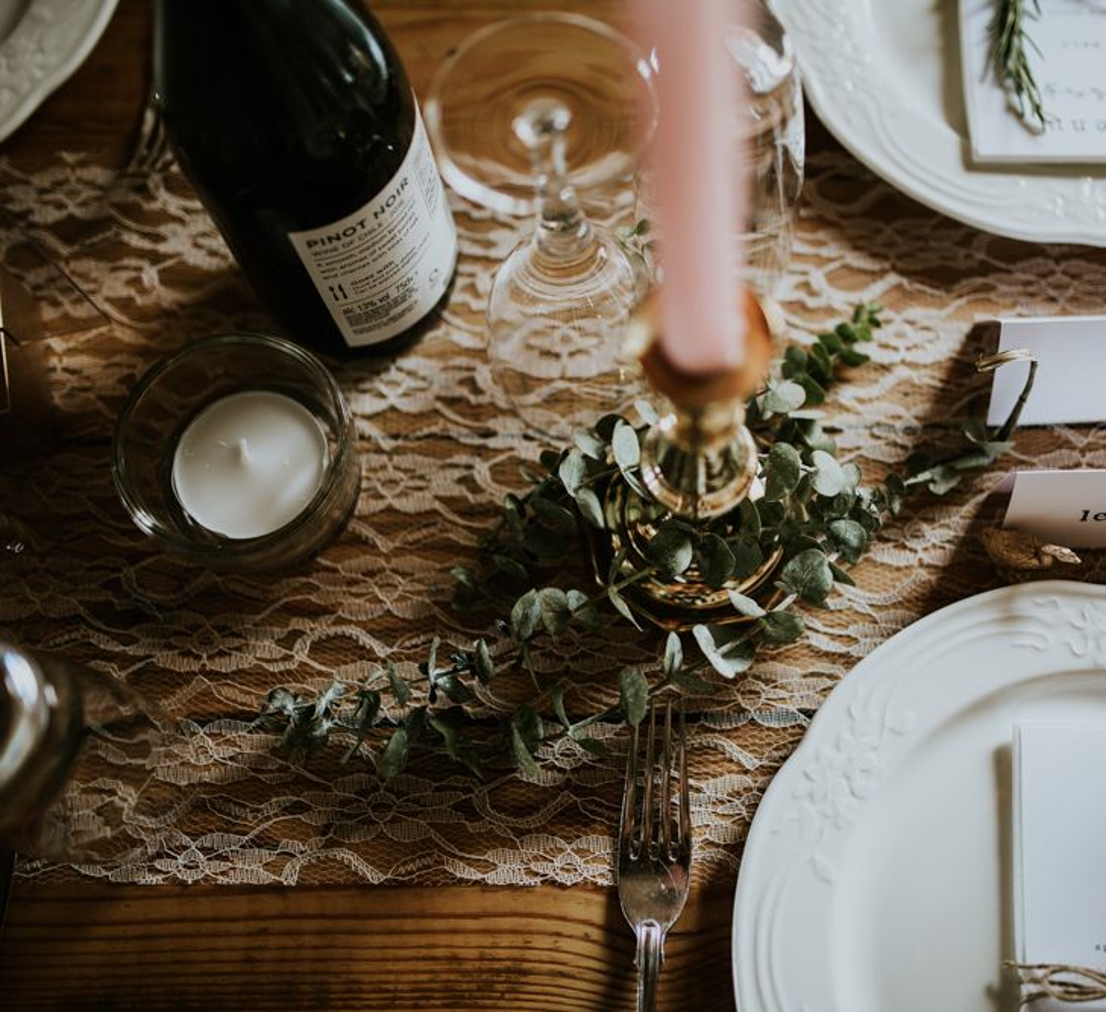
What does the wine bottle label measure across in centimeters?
7.3
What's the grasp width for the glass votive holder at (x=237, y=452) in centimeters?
8.2
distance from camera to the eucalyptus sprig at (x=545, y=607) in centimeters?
51.5
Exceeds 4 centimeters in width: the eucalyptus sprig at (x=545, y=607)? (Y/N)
Y.
